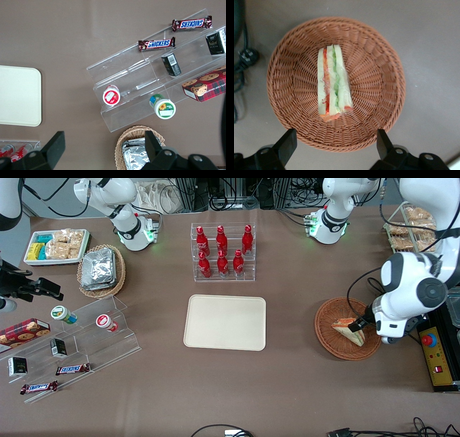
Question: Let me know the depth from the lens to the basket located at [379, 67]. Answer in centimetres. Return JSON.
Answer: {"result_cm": 30.7}

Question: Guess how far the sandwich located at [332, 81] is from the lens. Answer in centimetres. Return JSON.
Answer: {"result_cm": 23.7}

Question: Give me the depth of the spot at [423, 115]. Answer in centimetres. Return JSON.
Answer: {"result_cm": 34.0}

